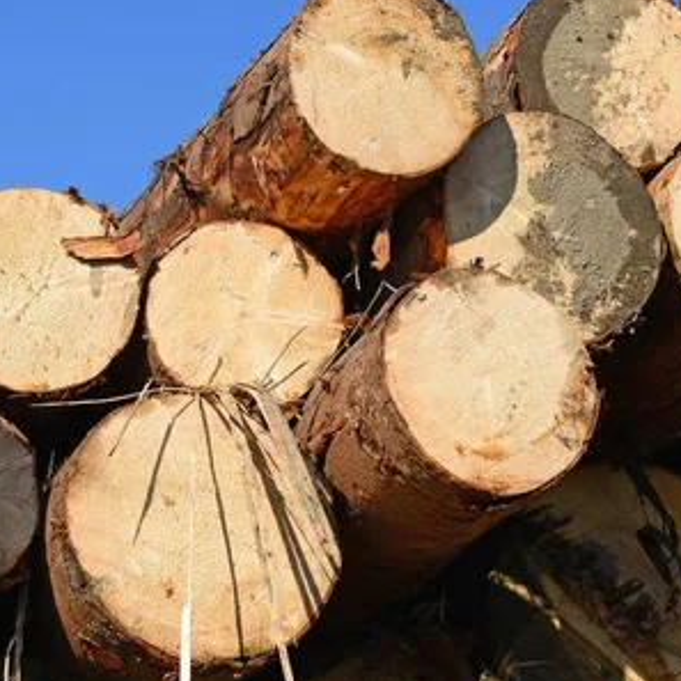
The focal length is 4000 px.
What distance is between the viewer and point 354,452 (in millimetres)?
8780

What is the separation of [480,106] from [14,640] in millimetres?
1796

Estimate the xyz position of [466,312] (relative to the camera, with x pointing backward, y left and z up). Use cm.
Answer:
(-869, -27, 6)

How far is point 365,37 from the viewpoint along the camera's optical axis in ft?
31.6

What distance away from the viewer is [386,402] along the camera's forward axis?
850cm

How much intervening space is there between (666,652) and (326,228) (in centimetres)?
149

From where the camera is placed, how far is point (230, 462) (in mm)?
8790

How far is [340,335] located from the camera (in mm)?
9814

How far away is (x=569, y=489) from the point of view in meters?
10.5

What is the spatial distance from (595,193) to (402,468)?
1.53 metres

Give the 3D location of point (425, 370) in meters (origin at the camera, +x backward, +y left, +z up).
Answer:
(-8.56, -0.18, -0.06)

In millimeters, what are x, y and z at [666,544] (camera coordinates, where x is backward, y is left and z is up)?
(-10584, -860, -539)

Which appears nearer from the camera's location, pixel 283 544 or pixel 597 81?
pixel 283 544

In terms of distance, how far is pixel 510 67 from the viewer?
10719 millimetres

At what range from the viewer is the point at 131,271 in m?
9.70

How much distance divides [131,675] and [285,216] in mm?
1574

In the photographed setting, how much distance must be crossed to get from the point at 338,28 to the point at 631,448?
1.67 metres

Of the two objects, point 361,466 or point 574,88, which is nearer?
point 361,466

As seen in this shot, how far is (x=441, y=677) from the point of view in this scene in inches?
402

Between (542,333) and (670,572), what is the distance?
1907mm

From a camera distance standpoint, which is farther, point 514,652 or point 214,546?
point 514,652
